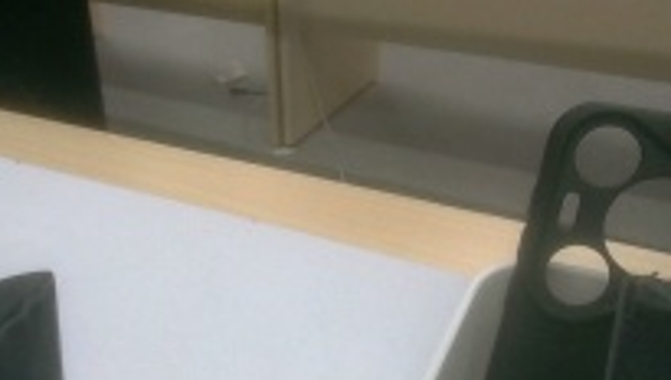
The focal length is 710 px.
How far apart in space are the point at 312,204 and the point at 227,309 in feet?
0.454

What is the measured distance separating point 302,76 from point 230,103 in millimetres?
362

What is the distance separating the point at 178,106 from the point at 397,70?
0.698 meters

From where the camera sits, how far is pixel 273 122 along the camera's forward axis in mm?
1942

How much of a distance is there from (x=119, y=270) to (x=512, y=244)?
233 millimetres

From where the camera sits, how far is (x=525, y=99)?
2.141m

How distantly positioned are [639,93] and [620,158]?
1672 millimetres

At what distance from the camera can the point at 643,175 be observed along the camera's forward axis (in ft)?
0.700

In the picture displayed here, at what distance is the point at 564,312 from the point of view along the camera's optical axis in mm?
212

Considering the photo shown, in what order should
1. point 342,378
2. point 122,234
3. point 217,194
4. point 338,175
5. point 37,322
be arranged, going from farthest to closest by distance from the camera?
point 338,175 → point 217,194 → point 122,234 → point 342,378 → point 37,322

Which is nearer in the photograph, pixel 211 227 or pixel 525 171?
pixel 211 227

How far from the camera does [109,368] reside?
323 millimetres

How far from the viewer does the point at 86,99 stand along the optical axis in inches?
58.60

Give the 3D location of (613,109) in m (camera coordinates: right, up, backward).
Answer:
(0.080, 0.023, -0.218)

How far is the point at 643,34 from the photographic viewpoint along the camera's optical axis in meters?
1.543

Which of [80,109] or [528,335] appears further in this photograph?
[80,109]

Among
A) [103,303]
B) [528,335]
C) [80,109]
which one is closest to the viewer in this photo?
[528,335]

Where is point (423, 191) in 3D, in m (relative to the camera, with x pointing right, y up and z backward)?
(0.208, -0.008, -1.757)

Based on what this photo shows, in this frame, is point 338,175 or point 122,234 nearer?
point 122,234

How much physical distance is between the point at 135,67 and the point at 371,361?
234.7 cm

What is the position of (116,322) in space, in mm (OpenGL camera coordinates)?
(-112, -68, -351)

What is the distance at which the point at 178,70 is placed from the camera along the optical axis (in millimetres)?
2461

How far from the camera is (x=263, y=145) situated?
196.9cm
